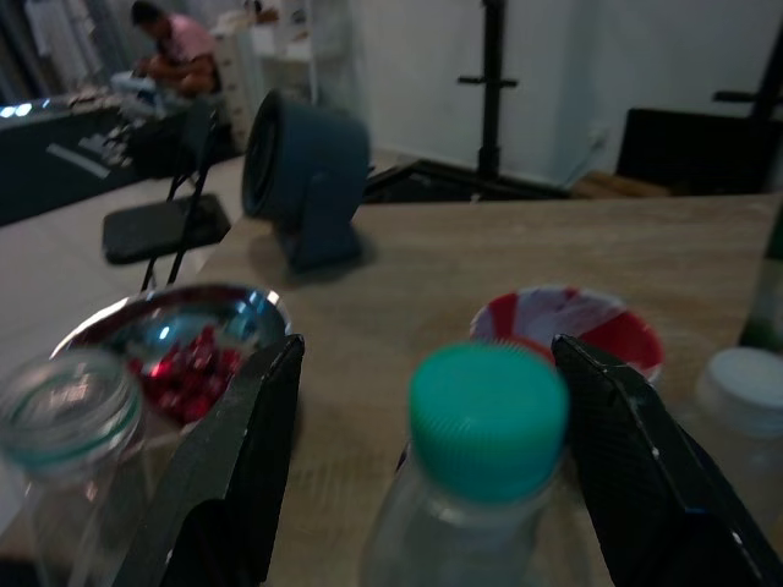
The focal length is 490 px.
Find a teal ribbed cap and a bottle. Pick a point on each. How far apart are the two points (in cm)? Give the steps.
Teal ribbed cap: at (487, 402), depth ~ 8.6 cm
Bottle: at (469, 519), depth ~ 8.7 cm
Offset across the image ~ 2.1 cm
Depth offset = 8.7 - 8.6 = 0.1 cm
Distance = sqrt(offset across the image**2 + depth offset**2) = sqrt(2.1**2 + 0.1**2) = 2.1 cm
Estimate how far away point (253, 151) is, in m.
0.55
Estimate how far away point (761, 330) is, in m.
0.38
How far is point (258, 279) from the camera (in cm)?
53.8
